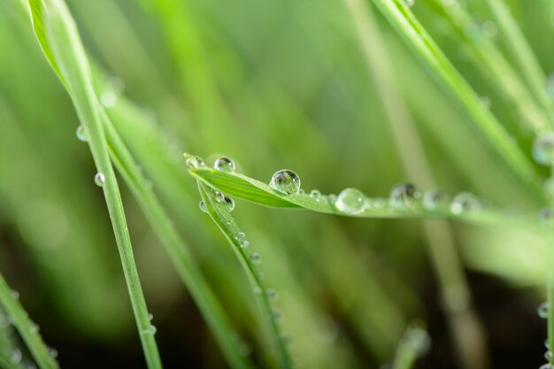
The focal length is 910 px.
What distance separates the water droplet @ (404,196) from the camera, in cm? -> roughly 7.0 cm
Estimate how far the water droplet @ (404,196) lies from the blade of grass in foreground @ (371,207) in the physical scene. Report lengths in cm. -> roughly 0.6 cm
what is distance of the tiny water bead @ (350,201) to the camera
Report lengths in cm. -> roughly 6.4 cm
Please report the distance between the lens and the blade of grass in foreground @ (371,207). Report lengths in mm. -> roughly 65 mm
